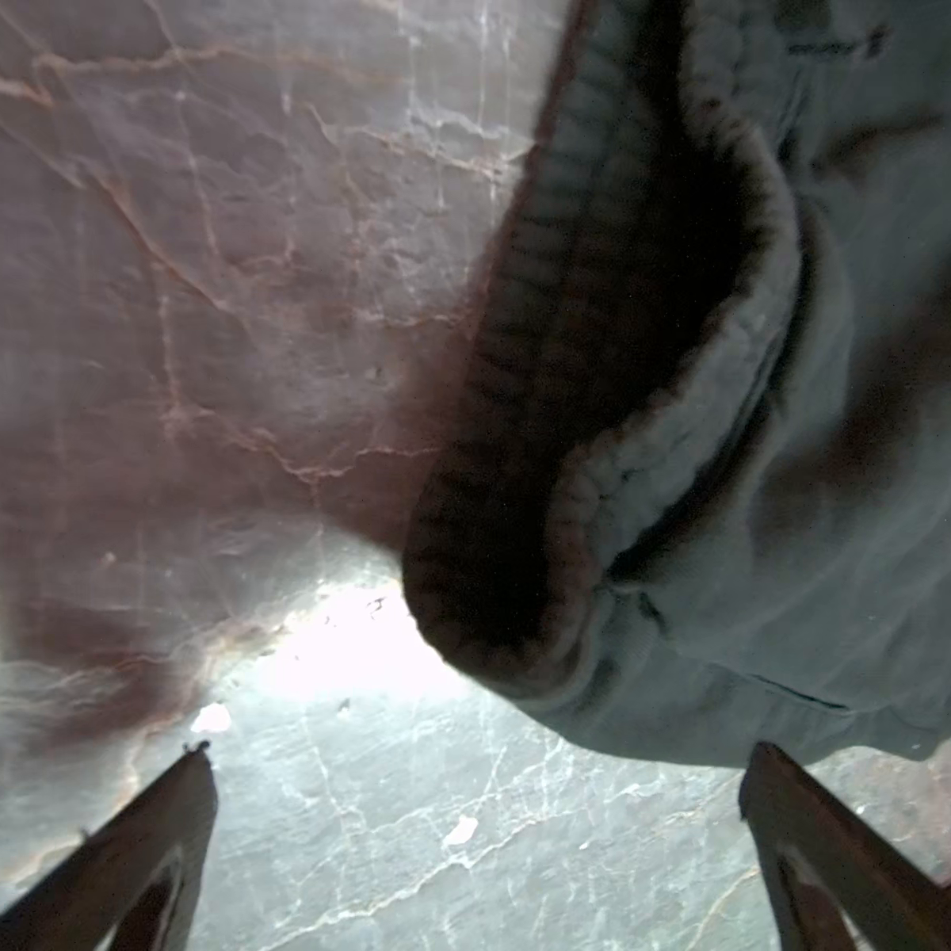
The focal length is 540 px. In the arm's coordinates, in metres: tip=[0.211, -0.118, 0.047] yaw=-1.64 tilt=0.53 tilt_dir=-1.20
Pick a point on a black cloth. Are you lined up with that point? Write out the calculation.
Black cloth: pixel (773, 490)
Where the gripper would land: (396, 659)
Gap right in the picture ≈ 0.089 m
Gap up in the picture ≈ 0.035 m
Picture right, in the arm's axes = (cos(yaw), sin(yaw)) = (cos(-1.64), sin(-1.64)) = (-0.069, -0.998)
Picture up, in the arm's axes = (-sin(yaw), cos(yaw)) = (0.998, -0.069)
Move = gap right × picture right + gap up × picture up = 0.089 × (-0.069, -0.998) + 0.035 × (0.998, -0.069) = (0.029, -0.091) m
Goal = tip + move = (0.211, -0.118) + (0.029, -0.091) = (0.240, -0.209) m
Length of the move = √(0.029² + (-0.091)²) = 0.096 m
Lined up (within 0.02 m)? 0.096 ≥ 0.02, so no
